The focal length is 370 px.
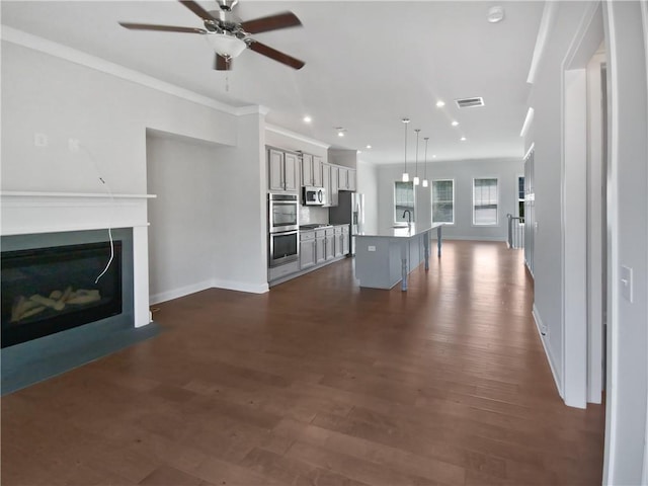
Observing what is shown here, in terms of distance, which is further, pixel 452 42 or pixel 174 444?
pixel 452 42

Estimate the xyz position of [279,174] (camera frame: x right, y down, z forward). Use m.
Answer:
(-0.75, -1.17, 6.27)

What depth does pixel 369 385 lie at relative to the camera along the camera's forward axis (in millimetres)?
2719

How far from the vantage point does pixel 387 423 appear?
223 centimetres

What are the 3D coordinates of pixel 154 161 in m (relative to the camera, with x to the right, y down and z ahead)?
(-2.32, -1.12, 5.01)

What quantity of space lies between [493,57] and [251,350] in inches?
147

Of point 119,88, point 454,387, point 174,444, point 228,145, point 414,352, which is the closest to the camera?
point 174,444

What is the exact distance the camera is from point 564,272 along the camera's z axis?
7.82 feet

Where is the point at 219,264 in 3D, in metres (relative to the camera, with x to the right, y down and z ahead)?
(-1.71, 0.36, 5.98)

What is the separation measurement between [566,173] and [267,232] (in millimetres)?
4285

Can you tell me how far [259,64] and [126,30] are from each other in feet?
4.07

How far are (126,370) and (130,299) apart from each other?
3.91 feet

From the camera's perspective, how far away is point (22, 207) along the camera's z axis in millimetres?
3039

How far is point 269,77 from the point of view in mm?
4207

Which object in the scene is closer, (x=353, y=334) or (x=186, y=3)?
(x=186, y=3)

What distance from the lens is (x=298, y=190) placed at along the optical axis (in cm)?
710

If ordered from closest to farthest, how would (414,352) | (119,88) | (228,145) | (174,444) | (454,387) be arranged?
(174,444) → (454,387) → (414,352) → (119,88) → (228,145)

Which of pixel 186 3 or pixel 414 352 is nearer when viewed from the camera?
pixel 186 3

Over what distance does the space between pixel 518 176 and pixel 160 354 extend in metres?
11.8

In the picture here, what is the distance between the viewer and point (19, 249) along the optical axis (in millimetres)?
3105

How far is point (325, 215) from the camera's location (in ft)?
29.7

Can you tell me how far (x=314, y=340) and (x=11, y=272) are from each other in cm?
270

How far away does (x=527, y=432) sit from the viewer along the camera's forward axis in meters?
2.12
